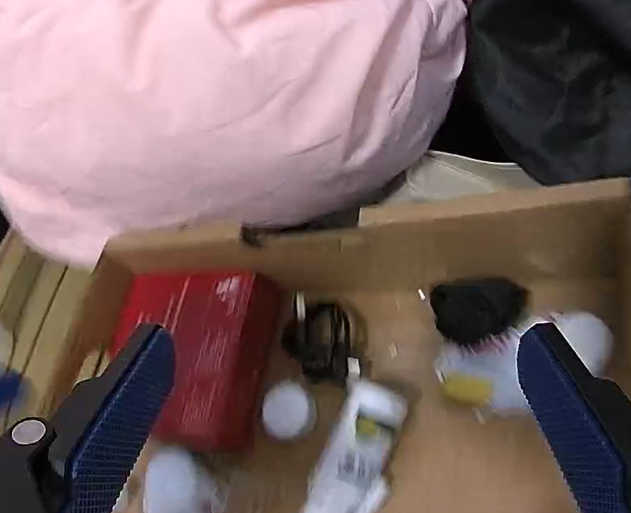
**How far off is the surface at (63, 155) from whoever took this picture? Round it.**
0.27 m

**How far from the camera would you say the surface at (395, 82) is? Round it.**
0.22 m

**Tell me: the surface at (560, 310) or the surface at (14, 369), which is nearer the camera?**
The surface at (560, 310)

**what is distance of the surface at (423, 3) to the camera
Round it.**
0.22 m

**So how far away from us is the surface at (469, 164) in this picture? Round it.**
0.26 m

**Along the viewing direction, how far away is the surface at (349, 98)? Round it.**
0.22 m

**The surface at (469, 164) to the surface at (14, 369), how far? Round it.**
0.45 m

